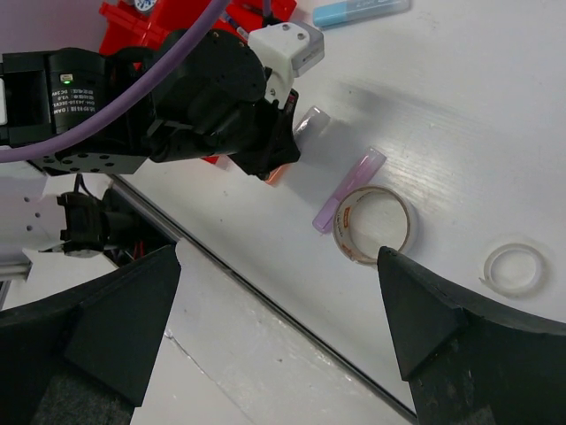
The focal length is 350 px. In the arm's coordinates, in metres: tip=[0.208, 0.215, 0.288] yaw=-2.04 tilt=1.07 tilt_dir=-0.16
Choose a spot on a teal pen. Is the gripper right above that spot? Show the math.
Teal pen: at (325, 17)
Where the gripper would land: (407, 253)
Gap right in the picture ≈ -0.083 m
Gap up in the picture ≈ 0.293 m
Picture right, in the arm's axes = (cos(yaw), sin(yaw)) = (cos(-2.04), sin(-2.04)) = (-0.452, -0.892)
Picture up, in the arm's axes = (-sin(yaw), cos(yaw)) = (0.892, -0.452)
Move = gap right × picture right + gap up × picture up = -0.083 × (-0.452, -0.892) + 0.293 × (0.892, -0.452) = (0.299, -0.058) m
Target = tip + move = (0.208, 0.215) + (0.299, -0.058) = (0.507, 0.157) m
Length of the move = √(0.299² + (-0.058)²) = 0.305 m
Lined up (within 0.02 m)? 0.305 ≥ 0.02, so no
